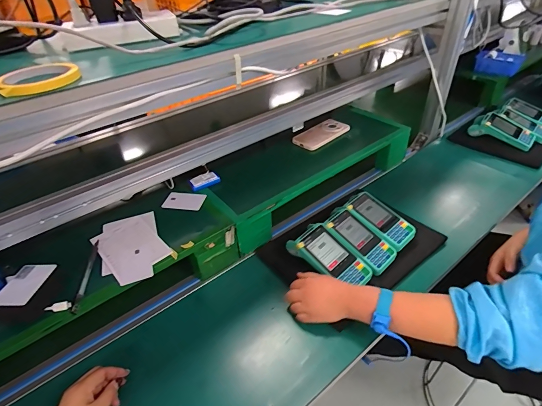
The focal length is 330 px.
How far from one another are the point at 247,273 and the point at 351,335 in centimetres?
24.1

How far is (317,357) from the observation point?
0.55m

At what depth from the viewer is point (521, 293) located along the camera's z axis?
1.547ft

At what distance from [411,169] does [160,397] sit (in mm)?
814

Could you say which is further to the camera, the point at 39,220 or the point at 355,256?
the point at 355,256

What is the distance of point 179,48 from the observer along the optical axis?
49.6 centimetres

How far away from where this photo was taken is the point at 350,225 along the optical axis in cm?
69.7

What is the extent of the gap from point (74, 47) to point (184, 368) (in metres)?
0.55

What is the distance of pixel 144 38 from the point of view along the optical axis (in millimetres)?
563

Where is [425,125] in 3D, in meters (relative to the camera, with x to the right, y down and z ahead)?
(0.468, -0.236, 1.002)

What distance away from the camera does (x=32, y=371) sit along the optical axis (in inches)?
21.53

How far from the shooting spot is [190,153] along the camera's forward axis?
663mm

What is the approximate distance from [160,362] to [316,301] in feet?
0.92

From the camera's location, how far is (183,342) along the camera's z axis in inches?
22.84

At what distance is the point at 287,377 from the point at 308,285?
0.15 metres

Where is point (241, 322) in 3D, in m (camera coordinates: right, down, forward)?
(-0.055, 0.219, 0.606)

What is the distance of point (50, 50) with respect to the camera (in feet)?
1.84

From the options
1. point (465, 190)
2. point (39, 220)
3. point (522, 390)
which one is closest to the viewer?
point (39, 220)

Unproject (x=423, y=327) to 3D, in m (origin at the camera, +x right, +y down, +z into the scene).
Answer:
(0.240, 0.195, 0.520)

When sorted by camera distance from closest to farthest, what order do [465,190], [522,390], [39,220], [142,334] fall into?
1. [39,220]
2. [142,334]
3. [522,390]
4. [465,190]

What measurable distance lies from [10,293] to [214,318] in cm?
31.5

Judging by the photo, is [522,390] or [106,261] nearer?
[106,261]

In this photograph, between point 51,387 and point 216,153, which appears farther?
point 216,153
